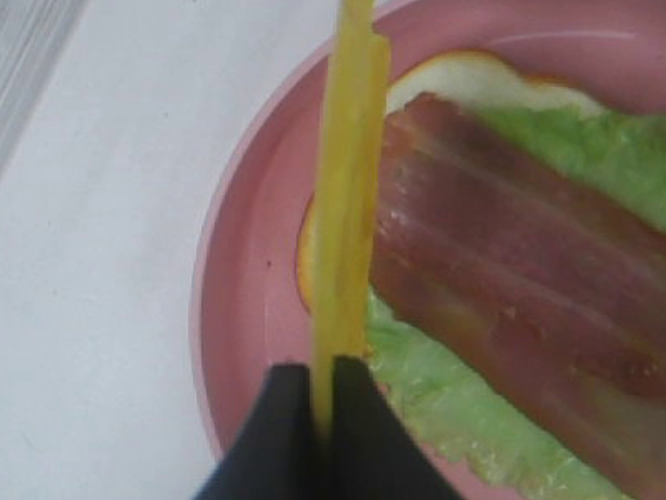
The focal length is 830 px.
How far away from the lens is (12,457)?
28.8 centimetres

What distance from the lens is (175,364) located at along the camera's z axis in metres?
0.281

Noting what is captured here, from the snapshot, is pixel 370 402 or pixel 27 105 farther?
pixel 27 105

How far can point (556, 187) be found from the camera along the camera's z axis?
24.1 cm

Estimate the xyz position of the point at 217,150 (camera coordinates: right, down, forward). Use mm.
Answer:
(-39, -33, 275)

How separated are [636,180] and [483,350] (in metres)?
0.065

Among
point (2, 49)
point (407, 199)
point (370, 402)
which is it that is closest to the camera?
point (370, 402)

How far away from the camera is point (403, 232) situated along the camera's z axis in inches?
9.40

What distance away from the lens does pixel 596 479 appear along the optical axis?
0.245 m

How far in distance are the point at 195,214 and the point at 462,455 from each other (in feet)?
0.373

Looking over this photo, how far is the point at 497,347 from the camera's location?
245 mm

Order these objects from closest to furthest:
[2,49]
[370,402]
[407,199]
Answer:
[370,402], [407,199], [2,49]

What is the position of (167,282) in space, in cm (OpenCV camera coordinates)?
(-5.6, 1.1, 27.9)

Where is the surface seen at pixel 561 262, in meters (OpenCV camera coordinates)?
(0.065, 0.003, 0.242)

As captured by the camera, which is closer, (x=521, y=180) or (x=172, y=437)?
(x=521, y=180)

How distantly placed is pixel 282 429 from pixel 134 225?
0.636 ft

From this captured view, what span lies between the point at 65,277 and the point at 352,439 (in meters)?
0.209

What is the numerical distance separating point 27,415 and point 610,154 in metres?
0.207

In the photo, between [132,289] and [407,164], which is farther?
[132,289]

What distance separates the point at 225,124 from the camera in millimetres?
274

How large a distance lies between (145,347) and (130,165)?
0.062 meters

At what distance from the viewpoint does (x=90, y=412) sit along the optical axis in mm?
285

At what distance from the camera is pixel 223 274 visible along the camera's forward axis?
0.252m
